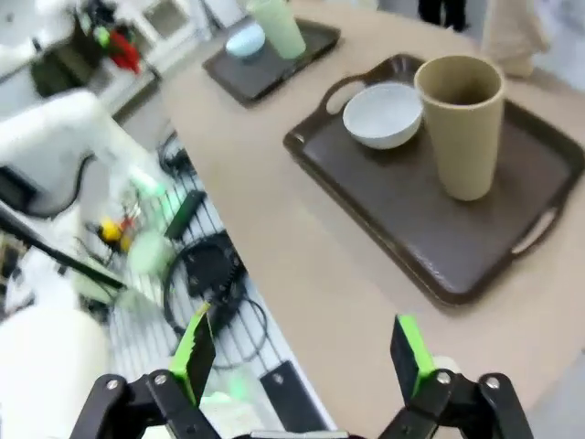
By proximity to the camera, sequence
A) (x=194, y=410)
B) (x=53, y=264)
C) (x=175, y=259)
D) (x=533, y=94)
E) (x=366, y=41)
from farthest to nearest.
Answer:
(x=53, y=264), (x=175, y=259), (x=366, y=41), (x=533, y=94), (x=194, y=410)

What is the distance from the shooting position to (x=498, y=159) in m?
0.374

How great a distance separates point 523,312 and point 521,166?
188mm

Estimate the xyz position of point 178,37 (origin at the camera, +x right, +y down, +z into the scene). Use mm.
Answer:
(-1436, -2291, 3399)

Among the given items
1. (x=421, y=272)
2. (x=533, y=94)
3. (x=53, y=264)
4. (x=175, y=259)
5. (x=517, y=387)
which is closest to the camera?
(x=517, y=387)

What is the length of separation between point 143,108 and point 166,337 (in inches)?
135.69

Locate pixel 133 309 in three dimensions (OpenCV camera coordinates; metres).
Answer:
(-0.399, 0.202, 0.728)

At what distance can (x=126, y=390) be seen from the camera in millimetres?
83

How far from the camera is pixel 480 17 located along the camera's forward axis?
6.026 feet

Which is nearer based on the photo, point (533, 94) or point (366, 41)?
point (533, 94)

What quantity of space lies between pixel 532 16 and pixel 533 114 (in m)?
0.159

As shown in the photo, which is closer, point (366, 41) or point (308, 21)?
point (366, 41)

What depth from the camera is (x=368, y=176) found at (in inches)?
17.64

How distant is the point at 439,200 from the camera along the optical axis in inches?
15.15

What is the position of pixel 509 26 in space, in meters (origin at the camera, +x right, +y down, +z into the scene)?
(0.324, -0.306, 0.364)

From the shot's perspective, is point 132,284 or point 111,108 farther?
point 111,108

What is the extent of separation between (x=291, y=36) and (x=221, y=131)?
0.266 m

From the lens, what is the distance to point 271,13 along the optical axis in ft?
1.969

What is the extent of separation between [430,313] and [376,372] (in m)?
0.086

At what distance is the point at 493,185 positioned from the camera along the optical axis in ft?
1.186

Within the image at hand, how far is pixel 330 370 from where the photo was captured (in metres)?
0.344

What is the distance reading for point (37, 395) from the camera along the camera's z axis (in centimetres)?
19.6

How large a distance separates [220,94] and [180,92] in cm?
22.2
